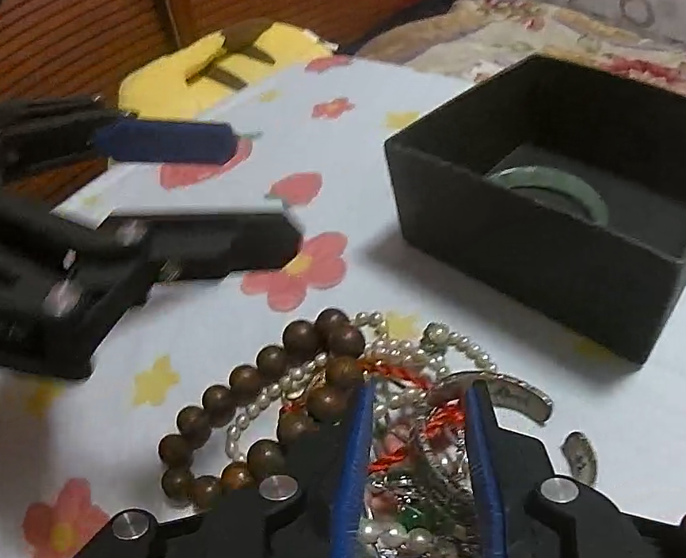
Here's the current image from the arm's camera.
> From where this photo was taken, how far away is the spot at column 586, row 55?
1.006 meters
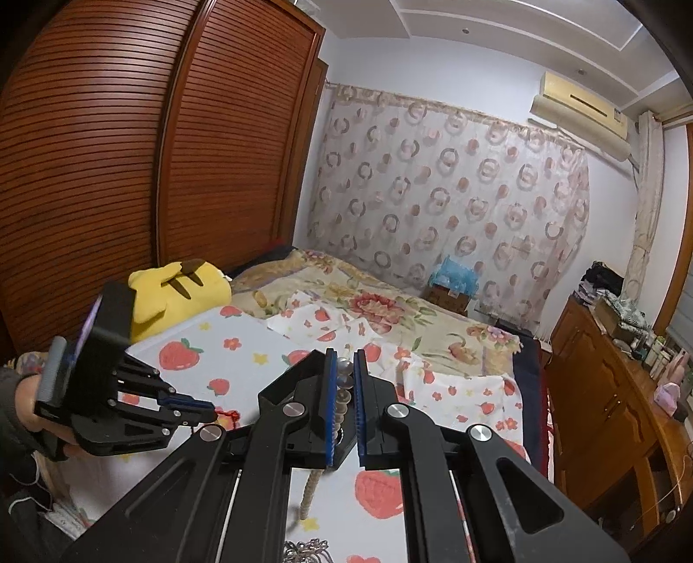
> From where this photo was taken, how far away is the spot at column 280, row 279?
1.209 meters
